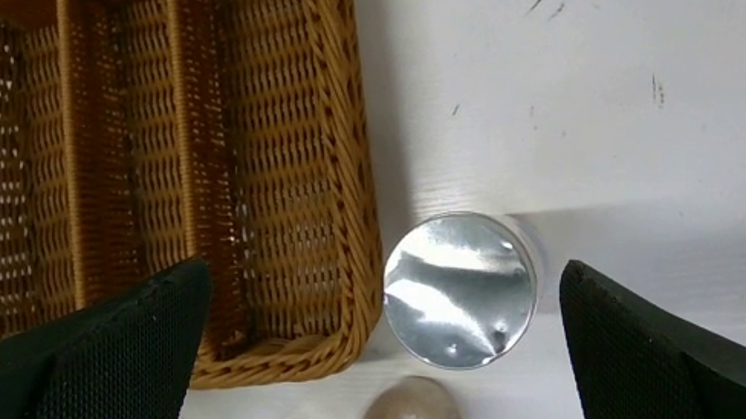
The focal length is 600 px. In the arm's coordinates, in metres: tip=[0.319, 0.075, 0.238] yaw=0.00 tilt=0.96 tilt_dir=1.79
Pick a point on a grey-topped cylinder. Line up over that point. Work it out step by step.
Grey-topped cylinder: at (462, 276)
Where the gripper would land: (451, 258)
Error right in the picture ≈ 0.004 m
Error up in the picture ≈ -0.006 m
Picture right, in the arm's axes = (cos(yaw), sin(yaw)) = (cos(0.00), sin(0.00)) = (1.000, 0.000)
Picture up, in the arm's axes = (-sin(yaw), cos(yaw)) = (0.000, 1.000)
Move = error right · picture right + error up · picture up = 0.004 · (1.000, 0.000) + (-0.006) · (0.000, 1.000) = (0.004, -0.006) m
New position = tip + move = (0.319, 0.075) + (0.004, -0.006) = (0.323, 0.069) m
Distance to move = √(0.004² + (-0.006)²) = 0.007 m
Lined up already (within 0.02 m)? 0.007 < 0.02, so yes
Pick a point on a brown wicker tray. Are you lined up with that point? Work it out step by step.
Brown wicker tray: at (150, 52)
Where the gripper would land: (451, 258)
Error right in the picture ≈ -0.250 m
Error up in the picture ≈ 0.136 m
Picture right, in the arm's axes = (cos(yaw), sin(yaw)) = (cos(0.00), sin(0.00)) = (1.000, 0.000)
Picture up, in the arm's axes = (-sin(yaw), cos(yaw)) = (0.000, 1.000)
Move = error right · picture right + error up · picture up = -0.250 · (1.000, 0.000) + 0.136 · (0.000, 1.000) = (-0.250, 0.136) m
New position = tip + move = (0.319, 0.075) + (-0.250, 0.136) = (0.069, 0.211) m
Distance to move = √((-0.250)² + 0.136²) = 0.285 m
Lined up (within 0.02 m)? 0.285 ≥ 0.02, so no
